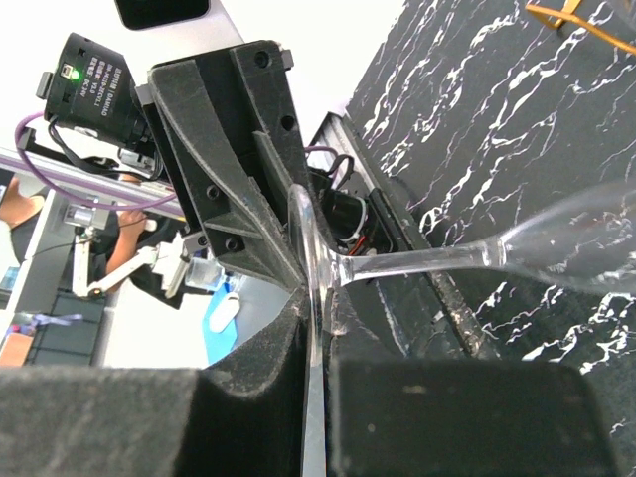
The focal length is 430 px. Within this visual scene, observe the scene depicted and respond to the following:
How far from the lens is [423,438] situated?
1.16 inches

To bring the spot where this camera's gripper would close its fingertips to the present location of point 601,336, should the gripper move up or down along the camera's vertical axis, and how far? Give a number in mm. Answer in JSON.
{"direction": "down", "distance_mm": 49}

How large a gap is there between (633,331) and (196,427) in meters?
0.321

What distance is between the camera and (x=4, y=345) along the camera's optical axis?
2.214 meters

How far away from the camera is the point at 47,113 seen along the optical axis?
0.256m

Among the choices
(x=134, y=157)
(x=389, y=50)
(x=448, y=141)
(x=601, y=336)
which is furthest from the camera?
(x=389, y=50)

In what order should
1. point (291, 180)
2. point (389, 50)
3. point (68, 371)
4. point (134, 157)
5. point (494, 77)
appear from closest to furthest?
point (68, 371), point (291, 180), point (134, 157), point (494, 77), point (389, 50)

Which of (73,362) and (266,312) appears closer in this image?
(266,312)

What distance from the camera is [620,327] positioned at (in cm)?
27.5

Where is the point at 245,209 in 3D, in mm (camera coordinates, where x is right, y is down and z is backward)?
(-30, -12, -184)

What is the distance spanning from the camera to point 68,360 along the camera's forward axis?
2.290 m

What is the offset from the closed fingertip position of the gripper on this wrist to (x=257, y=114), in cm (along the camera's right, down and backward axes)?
(-2.8, -7.6, -5.1)

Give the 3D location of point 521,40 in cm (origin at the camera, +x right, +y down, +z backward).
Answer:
(21.0, -20.5, -43.3)

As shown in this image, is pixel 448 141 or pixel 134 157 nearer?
pixel 134 157

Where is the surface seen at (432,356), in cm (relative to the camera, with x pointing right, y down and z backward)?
(11.5, 11.8, -42.4)

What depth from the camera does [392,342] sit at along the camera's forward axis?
479 millimetres

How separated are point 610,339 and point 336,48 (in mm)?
636

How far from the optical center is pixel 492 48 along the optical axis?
0.469 m

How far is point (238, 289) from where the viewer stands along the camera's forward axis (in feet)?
3.368

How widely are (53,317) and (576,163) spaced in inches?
106.42

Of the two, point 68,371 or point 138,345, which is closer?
point 68,371

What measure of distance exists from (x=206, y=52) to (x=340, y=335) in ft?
0.546

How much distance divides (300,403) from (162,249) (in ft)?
4.991

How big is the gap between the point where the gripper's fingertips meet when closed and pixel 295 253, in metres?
0.032

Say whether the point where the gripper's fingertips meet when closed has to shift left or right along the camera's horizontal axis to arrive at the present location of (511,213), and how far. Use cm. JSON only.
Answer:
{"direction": "right", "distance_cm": 17.6}

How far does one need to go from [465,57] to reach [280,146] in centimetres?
40.5

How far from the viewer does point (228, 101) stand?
0.676 ft
